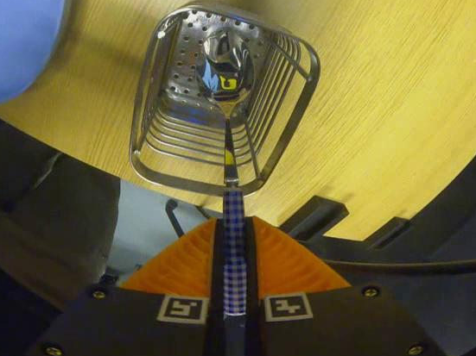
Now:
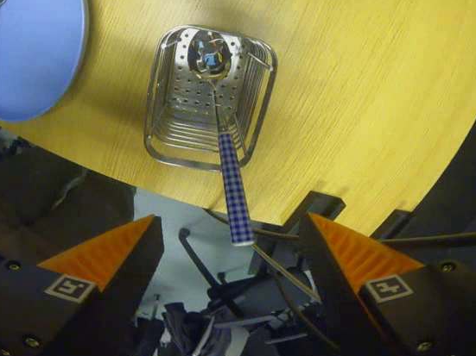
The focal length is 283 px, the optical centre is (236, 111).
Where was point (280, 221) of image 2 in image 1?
[277, 222]
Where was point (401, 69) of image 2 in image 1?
[434, 75]
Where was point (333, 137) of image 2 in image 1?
[348, 143]
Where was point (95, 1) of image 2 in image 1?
out of view
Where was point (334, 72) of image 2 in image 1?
[364, 72]
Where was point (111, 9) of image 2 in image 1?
out of view
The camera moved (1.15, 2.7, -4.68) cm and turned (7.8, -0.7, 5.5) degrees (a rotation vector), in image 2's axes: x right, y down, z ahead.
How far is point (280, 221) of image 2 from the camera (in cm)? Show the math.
In image 1: (277, 222)
Lens distortion: too large to triangulate
Estimated depth ≈ 33.1 cm
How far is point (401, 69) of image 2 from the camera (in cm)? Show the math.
In image 1: (434, 75)
Lens distortion: too large to triangulate
Estimated depth ≈ 28.8 cm
